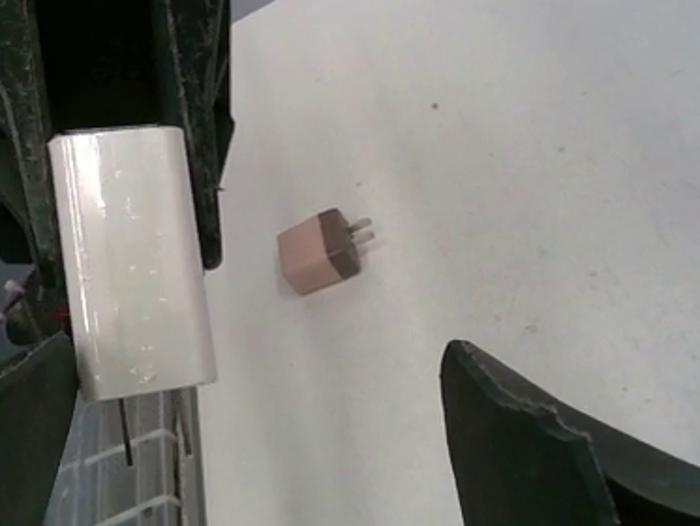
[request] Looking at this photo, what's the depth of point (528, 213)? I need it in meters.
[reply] 0.445
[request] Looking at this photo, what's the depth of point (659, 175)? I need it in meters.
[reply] 0.424
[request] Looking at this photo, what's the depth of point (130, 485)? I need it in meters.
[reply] 0.443
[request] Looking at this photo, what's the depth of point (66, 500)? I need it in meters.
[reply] 0.456
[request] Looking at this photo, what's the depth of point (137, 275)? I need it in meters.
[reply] 0.149
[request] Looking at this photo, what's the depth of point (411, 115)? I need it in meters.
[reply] 0.537
